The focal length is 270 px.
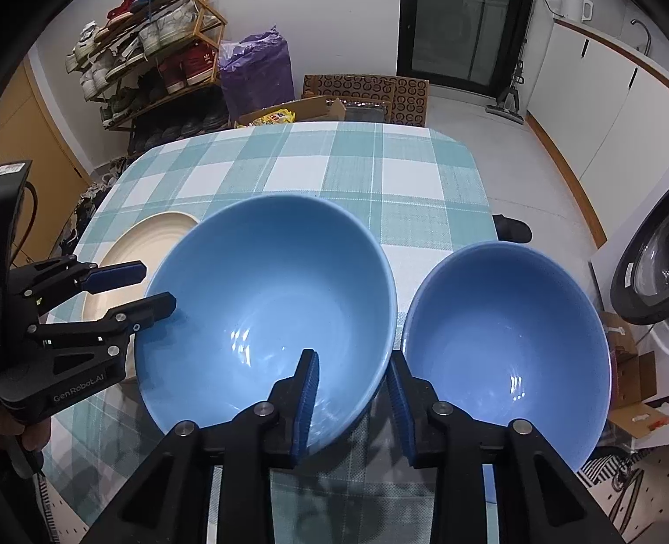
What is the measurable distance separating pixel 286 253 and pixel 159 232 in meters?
0.205

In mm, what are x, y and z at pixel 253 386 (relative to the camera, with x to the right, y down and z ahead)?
(-63, 85, 186)

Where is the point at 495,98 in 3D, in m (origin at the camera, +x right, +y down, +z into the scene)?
(1.029, -1.180, 1.273)

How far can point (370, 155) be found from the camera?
0.357 meters

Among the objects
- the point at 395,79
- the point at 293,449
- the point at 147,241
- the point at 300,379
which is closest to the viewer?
the point at 293,449

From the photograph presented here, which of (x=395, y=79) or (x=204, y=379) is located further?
(x=395, y=79)

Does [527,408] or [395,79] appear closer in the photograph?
[527,408]

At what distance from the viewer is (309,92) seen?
2.997ft

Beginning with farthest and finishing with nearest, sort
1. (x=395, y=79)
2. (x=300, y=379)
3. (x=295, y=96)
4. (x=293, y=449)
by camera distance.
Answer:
(x=295, y=96) > (x=395, y=79) > (x=300, y=379) > (x=293, y=449)

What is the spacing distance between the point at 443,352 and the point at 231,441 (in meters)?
0.168

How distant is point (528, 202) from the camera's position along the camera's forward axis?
0.900 meters

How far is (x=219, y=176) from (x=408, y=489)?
445 mm

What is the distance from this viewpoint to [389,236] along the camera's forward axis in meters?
0.280

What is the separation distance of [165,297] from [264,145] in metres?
0.321

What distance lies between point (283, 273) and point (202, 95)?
1169 millimetres

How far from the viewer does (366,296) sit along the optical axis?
0.162 m

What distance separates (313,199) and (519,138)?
5.458 feet

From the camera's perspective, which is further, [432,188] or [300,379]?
[432,188]

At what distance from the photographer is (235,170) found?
0.365m

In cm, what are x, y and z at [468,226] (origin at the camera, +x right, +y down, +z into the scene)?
(15.4, -5.5, 28.2)

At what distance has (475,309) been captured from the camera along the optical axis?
0.187 metres

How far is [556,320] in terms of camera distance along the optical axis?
0.503 ft

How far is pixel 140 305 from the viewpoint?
0.139 meters
